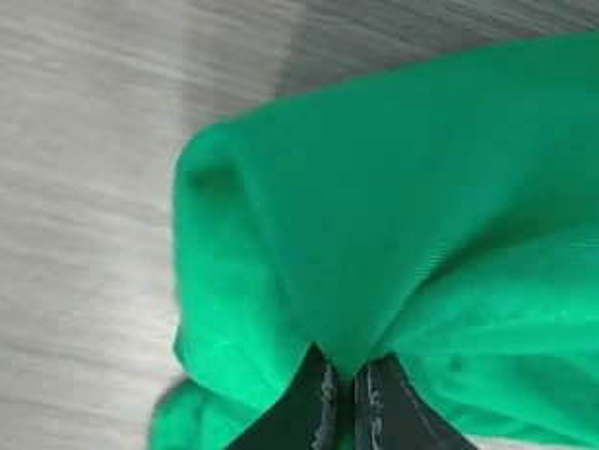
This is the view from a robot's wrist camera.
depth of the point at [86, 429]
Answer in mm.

303 millimeters.

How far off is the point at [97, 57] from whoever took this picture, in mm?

232 millimeters.

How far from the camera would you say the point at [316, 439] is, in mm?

92 millimeters.

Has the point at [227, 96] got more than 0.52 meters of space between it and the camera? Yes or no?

No.

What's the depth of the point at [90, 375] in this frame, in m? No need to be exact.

0.29 meters.

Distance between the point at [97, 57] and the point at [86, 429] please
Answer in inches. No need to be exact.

6 inches.

